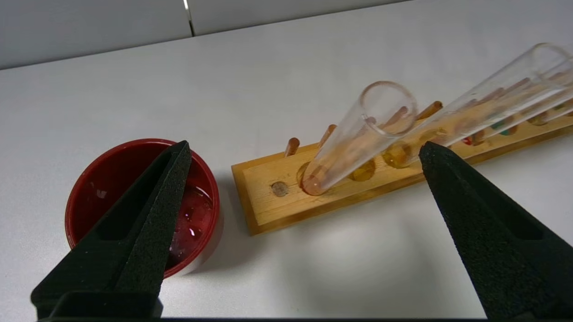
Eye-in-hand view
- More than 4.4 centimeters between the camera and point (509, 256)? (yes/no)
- Yes.
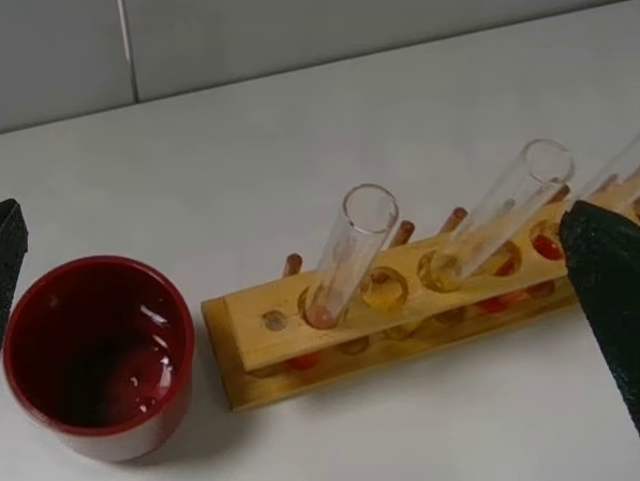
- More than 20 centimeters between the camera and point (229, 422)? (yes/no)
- Yes.
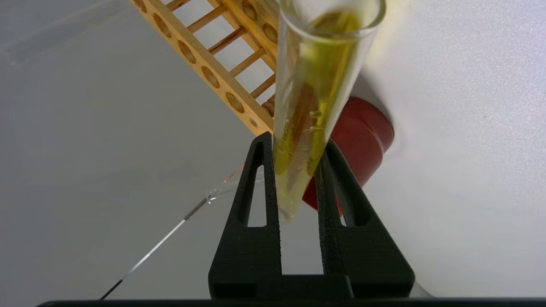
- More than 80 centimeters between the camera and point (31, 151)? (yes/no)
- No.
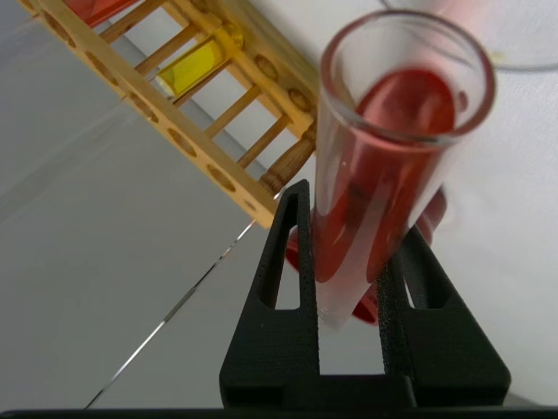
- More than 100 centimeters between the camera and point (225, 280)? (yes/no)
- No.
